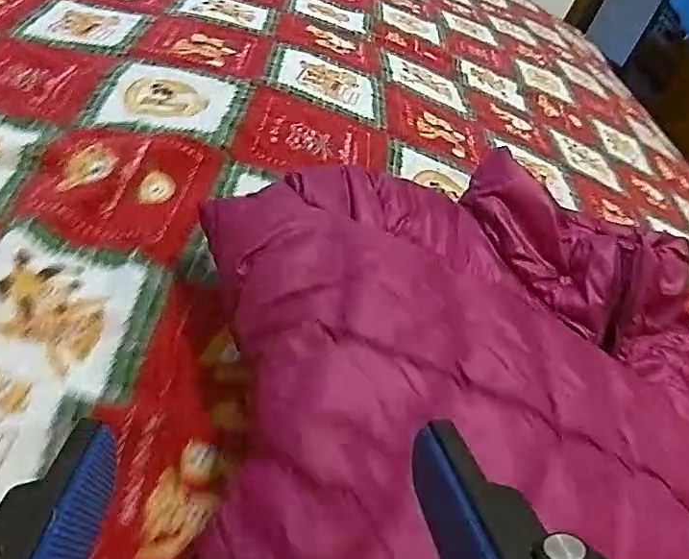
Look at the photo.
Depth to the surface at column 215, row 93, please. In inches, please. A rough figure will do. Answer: Approx. 14 inches.
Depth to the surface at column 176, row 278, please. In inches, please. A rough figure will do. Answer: Approx. 10 inches.
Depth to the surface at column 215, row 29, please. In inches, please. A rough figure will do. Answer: Approx. 17 inches.
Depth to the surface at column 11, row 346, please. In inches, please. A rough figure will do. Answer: Approx. 8 inches.
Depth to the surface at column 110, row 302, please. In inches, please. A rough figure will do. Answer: Approx. 9 inches.
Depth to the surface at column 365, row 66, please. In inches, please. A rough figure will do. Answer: Approx. 19 inches.
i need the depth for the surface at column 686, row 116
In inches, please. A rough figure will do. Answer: Approx. 94 inches.
